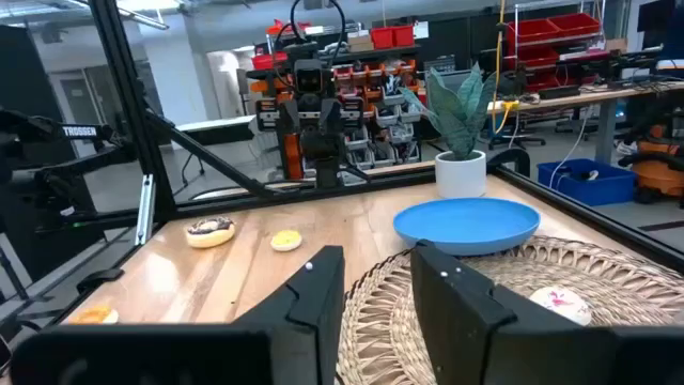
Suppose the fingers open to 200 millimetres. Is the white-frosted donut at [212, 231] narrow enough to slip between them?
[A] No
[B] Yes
B
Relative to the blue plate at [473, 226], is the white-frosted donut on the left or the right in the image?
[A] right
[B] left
B
